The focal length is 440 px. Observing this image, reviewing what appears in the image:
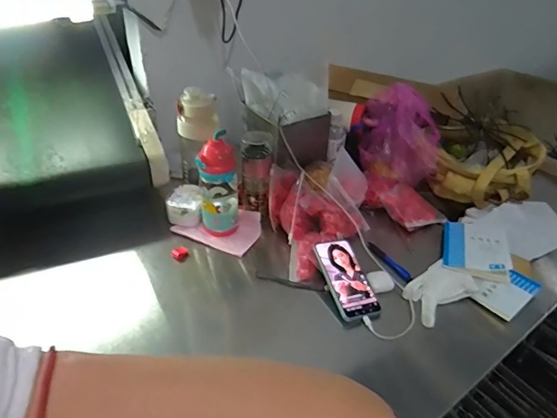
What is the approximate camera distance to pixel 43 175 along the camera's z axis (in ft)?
2.895

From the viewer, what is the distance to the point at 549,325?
118.4 cm

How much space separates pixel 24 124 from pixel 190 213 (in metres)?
0.416

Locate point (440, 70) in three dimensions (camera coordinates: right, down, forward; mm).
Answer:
(658, -562, 1763)

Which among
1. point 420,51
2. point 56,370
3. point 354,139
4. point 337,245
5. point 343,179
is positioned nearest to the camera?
point 56,370

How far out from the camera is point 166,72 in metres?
1.109

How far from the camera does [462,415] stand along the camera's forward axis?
44.51 inches

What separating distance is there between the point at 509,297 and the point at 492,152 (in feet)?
1.311

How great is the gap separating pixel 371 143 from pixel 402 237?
0.254 m

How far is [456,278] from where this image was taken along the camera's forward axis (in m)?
0.809

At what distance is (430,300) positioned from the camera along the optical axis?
0.783 metres

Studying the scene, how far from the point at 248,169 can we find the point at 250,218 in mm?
106

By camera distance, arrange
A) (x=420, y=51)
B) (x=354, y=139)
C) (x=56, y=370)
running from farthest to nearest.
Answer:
1. (x=420, y=51)
2. (x=354, y=139)
3. (x=56, y=370)

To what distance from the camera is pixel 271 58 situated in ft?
5.868

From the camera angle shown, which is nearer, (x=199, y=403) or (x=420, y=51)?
(x=199, y=403)

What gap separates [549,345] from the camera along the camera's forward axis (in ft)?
3.693

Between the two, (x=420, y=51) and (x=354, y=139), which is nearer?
(x=354, y=139)

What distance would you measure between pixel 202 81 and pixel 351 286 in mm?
697

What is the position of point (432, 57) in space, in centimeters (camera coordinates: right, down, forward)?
(62.3, -61.4, 176.2)

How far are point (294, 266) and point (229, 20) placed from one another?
0.634 metres

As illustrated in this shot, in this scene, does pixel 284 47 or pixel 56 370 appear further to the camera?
pixel 284 47

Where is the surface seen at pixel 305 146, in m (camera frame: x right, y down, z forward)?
(0.060, -0.139, 0.983)

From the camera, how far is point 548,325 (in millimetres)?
1185
